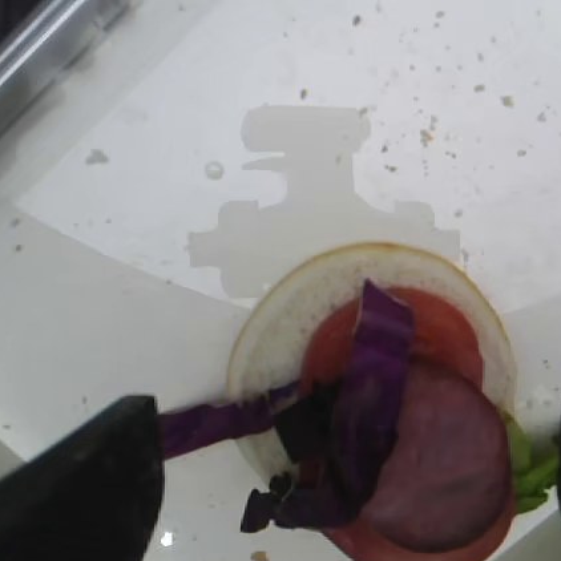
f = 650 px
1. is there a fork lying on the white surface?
No, there's no fork in view.
2. Move the end effector until it points at the spot at (443, 459) — how far in each direction, sideways and vertical?
Correction is 2.5 centimetres right and 4.7 centimetres down.
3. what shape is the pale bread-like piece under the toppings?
It's round, like a disc.
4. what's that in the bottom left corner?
a dark gripper finger
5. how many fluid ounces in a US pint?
16 fluid ounces
